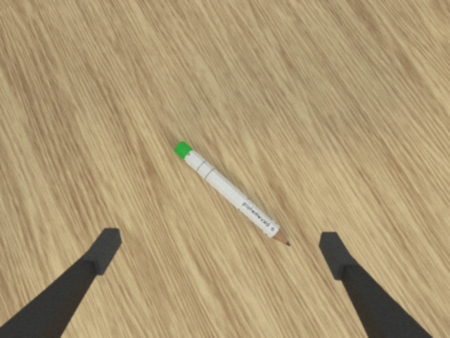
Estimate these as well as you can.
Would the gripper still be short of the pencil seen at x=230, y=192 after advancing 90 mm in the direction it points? nope
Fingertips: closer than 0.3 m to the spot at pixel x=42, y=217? yep
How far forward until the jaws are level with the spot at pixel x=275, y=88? approx. 10.7 cm
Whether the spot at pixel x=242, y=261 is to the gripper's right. yep
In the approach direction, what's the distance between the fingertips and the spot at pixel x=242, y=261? approx. 3.7 cm
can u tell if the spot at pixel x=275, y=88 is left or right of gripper right
